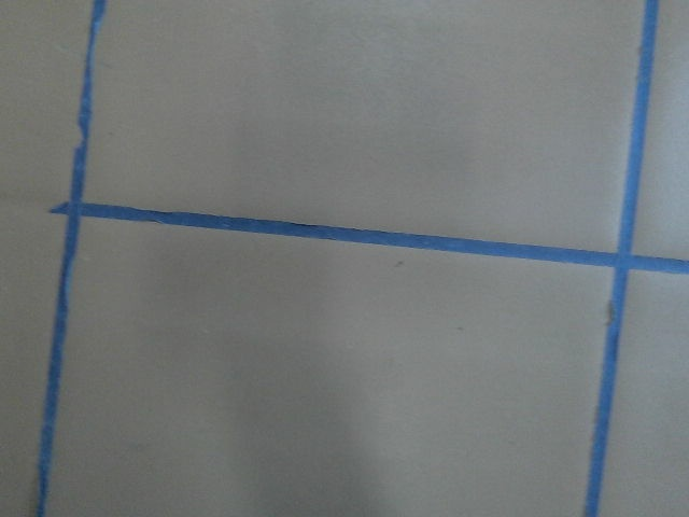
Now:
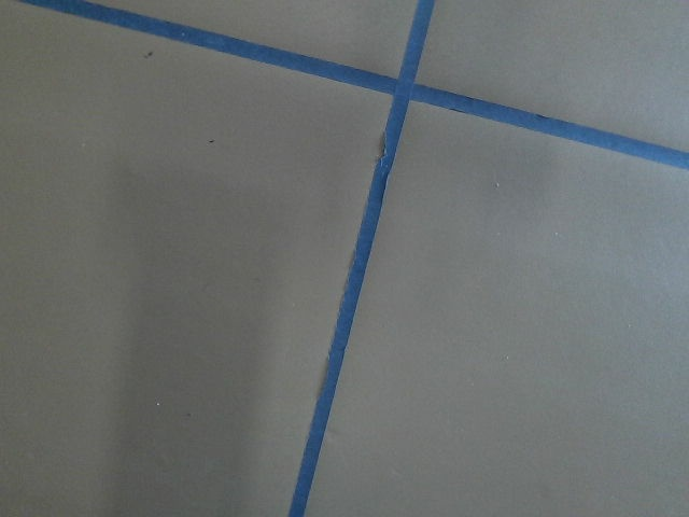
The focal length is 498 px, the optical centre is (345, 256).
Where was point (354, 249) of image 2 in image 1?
[599, 404]
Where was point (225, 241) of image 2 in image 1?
[483, 414]
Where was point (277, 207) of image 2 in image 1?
[525, 377]
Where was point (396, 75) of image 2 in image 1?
[615, 251]
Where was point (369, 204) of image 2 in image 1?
[606, 363]
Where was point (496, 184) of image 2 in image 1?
out of view
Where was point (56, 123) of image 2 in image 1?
[325, 331]
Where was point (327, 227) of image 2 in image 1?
[572, 389]
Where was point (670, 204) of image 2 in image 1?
out of view
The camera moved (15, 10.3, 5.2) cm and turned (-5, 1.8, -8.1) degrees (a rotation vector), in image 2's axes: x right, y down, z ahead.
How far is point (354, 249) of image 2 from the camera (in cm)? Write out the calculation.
In image 1: (599, 404)
Lens distortion: small
Without the rotation = (599, 404) rotated by (5, -1.8, 8.1) degrees = (554, 388)
Shift in x = 554 - 354 = 200 px
Pixels from centre = 554 - 345 = 209 px
Depth = (focal length × move right - pixels from centre × move ahead) / shift = (498 × 15 - 209 × 5.2) / 200 = (7470 - 1086.8) / 200 = 6383.2 / 200 = 31.9 cm
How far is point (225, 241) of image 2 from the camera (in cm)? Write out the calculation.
In image 1: (483, 414)
Lens distortion: small
Without the rotation = (483, 414) rotated by (5, -1.8, 8.1) degrees = (443, 383)
Shift in x = 443 - 225 = 218 px
Pixels from centre = 443 - 345 = 98 px
Depth = (focal length × move right - pixels from centre × move ahead) / shift = (498 × 15 - 98 × 5.2) / 218 = (7470 - 509.6) / 218 = 6960.4 / 218 = 31.9 cm
